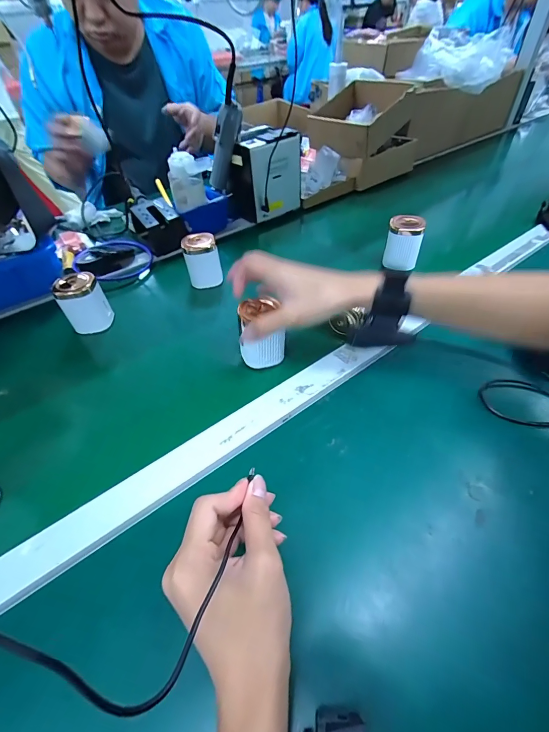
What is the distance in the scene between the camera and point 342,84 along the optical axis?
2.778 feet

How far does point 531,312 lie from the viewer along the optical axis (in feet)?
0.99

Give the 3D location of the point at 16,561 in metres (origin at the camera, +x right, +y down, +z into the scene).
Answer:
(-0.222, 0.168, 0.282)

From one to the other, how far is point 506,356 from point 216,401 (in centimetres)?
39.7

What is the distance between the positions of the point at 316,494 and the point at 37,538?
0.856ft

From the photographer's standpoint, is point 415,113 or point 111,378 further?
point 415,113

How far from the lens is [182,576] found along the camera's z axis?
7.49 inches

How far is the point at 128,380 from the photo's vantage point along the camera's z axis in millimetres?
522

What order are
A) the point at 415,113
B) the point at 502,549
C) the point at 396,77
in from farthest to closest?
the point at 396,77
the point at 415,113
the point at 502,549

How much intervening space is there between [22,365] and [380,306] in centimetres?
50.5

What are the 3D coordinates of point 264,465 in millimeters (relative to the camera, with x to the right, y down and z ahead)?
(-11, 103, 339)

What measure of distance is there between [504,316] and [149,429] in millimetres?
487

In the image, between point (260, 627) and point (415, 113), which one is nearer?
point (260, 627)

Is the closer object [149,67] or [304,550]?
[304,550]

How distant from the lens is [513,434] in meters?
0.35

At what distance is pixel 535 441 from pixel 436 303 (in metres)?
0.18

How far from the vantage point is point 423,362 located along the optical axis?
0.40 m

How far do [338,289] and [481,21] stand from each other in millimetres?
1990

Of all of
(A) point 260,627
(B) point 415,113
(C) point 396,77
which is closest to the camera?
(A) point 260,627

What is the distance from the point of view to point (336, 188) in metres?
0.75

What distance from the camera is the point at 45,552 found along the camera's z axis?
0.941ft

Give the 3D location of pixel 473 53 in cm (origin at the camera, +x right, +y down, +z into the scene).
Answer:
(47.6, -74.8, 78.5)

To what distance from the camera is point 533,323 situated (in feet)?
1.00
